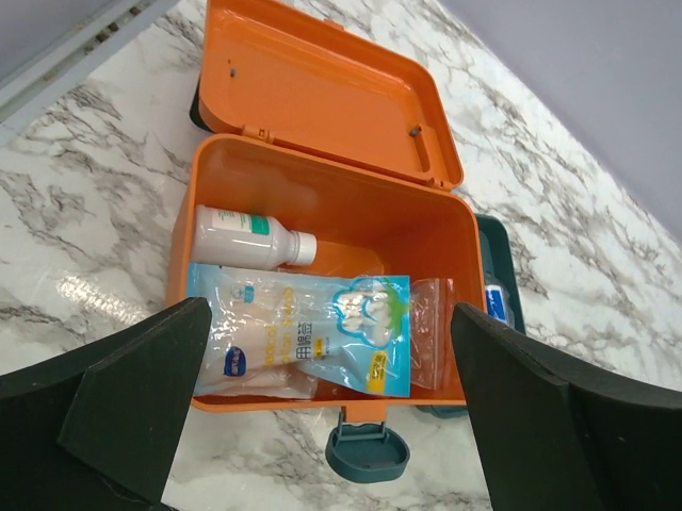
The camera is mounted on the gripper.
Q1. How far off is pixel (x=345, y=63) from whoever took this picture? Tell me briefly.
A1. Estimated at 38.6 cm.

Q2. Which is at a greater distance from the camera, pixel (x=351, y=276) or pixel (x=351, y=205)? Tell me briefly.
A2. Farther: pixel (x=351, y=276)

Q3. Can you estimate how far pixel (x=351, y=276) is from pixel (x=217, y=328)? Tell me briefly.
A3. Roughly 15.5 cm in a straight line.

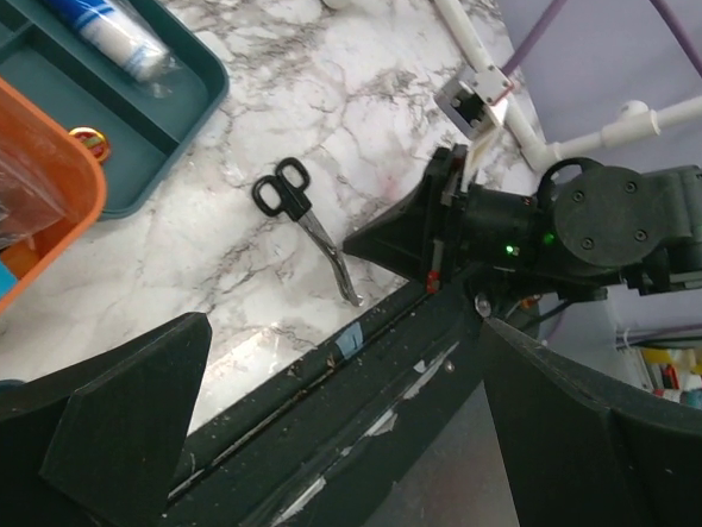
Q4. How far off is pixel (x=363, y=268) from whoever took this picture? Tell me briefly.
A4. Estimated at 45.2 cm.

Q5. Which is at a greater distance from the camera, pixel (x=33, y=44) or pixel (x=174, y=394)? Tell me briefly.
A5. Farther: pixel (x=33, y=44)

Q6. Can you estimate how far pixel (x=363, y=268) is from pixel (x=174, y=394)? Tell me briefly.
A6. Roughly 33.7 cm in a straight line.

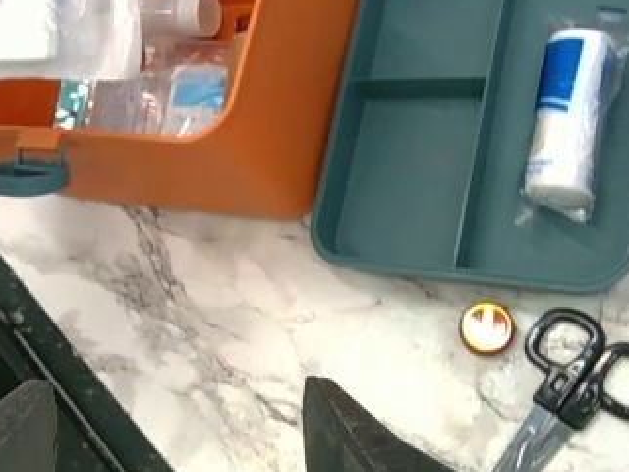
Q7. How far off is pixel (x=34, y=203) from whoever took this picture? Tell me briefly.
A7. Estimated at 53.6 cm.

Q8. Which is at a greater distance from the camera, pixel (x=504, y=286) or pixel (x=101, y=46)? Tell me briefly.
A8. Farther: pixel (x=504, y=286)

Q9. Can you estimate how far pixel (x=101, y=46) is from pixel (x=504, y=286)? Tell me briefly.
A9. Roughly 21.9 cm in a straight line.

